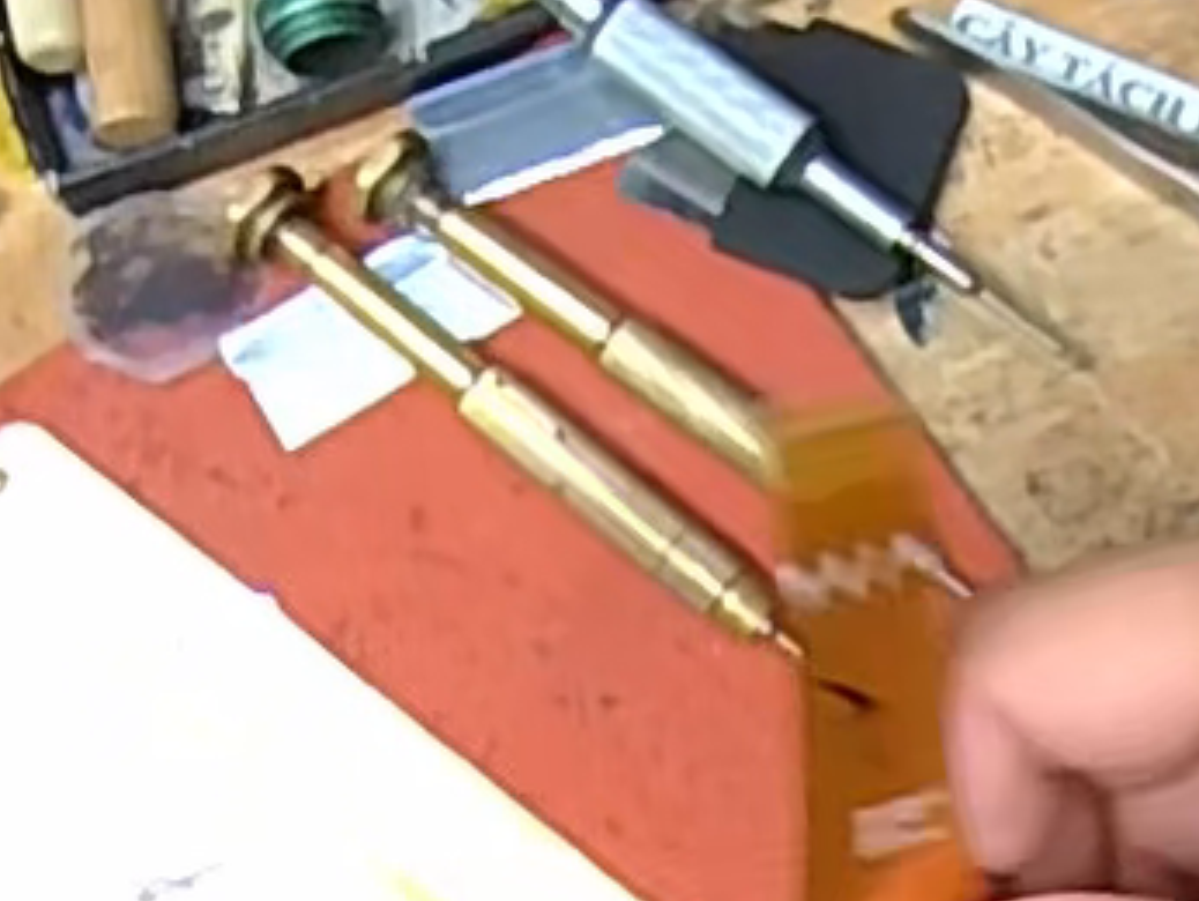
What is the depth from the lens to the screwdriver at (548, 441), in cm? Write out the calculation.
Opposite edges: (249, 194), (785, 652)
True size parallel to the image plane ≈ 9.5 cm
Apparent size = sqrt((785 - 249)^2 + (652 - 194)^2) = 705 px
Focal length ≈ 2160 px
Depth = focal length * true size / apparent size = 2160 * 9.5 / 705 = 29.1 cm
